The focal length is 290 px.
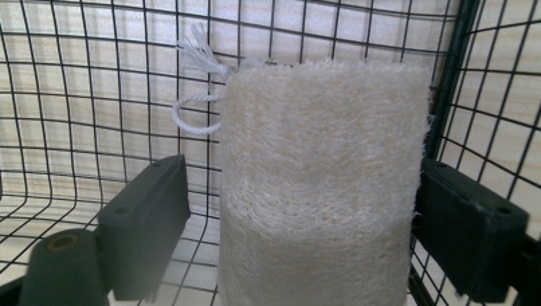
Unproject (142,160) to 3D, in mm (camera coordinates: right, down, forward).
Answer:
(-61, 3, 138)

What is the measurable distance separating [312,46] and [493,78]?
73mm

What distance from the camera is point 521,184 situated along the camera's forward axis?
5.07 inches

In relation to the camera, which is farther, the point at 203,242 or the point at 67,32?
the point at 203,242

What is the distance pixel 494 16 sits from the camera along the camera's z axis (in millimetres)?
109

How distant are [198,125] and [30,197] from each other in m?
0.101

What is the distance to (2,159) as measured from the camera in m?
0.144

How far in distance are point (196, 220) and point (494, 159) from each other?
139mm

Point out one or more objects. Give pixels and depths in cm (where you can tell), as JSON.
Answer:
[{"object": "basket", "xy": [85, 94], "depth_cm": 13.0}, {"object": "pale loofah sponge", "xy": [320, 181]}]

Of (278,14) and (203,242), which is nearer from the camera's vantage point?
(278,14)

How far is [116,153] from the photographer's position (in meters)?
0.138

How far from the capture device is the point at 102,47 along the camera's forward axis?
0.123 m

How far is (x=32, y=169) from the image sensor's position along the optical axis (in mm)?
144

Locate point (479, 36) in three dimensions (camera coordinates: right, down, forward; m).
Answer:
(0.080, -0.045, 0.112)

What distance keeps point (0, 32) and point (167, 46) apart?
7.3cm

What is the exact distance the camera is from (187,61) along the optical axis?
0.122 metres

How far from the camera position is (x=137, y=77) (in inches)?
4.96
